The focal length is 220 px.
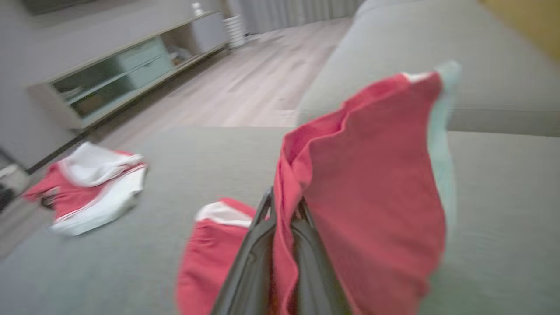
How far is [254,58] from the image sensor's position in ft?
7.744

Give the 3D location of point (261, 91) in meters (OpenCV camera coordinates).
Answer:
(-0.137, -0.629, 1.607)

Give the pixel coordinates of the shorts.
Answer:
[372, 183]

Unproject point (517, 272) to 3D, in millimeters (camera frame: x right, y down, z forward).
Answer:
(179, 73, 153)

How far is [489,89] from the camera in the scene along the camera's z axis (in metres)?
0.385

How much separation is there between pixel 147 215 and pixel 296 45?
258.3 cm

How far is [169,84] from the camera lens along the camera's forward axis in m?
2.454

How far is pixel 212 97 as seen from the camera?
1.779 meters

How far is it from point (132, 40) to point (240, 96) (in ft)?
4.768

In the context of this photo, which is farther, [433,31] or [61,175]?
[433,31]

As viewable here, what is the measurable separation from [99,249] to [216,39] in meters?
2.921

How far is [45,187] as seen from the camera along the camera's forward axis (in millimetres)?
389

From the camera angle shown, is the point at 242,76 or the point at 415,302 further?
the point at 242,76

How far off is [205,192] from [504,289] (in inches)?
12.66

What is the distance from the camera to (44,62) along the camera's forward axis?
1.540 meters

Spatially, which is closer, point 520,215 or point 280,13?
point 520,215

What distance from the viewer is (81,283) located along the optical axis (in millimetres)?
257

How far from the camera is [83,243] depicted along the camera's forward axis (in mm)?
306
